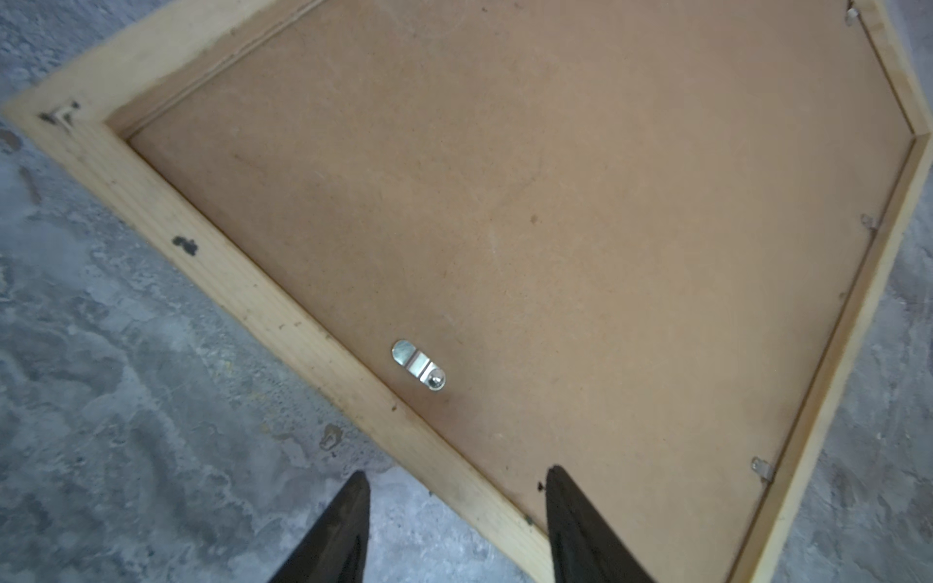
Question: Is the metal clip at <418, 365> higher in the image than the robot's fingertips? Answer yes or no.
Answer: Yes.

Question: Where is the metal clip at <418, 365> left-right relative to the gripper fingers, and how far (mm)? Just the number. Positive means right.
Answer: -14

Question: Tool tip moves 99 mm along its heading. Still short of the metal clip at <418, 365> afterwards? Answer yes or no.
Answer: No.

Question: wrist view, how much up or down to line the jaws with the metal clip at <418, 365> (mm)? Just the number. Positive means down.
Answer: -10

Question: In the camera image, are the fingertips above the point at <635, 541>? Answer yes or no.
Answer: Yes.

